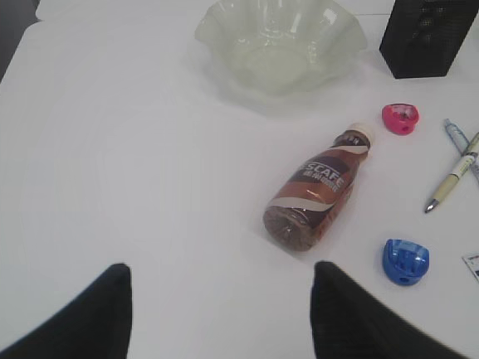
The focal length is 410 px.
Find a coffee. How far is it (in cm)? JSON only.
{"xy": [317, 197], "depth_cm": 36.7}
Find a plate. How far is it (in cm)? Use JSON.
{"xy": [280, 49], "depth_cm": 60.3}
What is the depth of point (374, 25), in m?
0.642
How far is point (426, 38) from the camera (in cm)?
51.2
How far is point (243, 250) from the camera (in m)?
0.400
